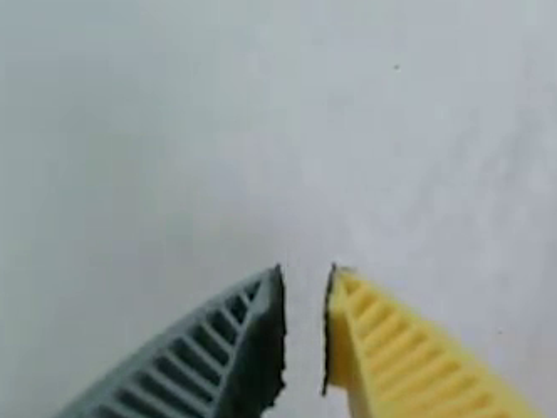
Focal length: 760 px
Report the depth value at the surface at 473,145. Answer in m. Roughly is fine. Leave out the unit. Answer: 0.21
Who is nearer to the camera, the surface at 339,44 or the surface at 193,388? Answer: surface at 193,388
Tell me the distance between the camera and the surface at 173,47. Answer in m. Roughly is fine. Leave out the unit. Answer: 0.25
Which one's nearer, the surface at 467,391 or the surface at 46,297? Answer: surface at 467,391
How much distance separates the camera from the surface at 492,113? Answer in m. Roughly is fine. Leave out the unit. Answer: 0.22
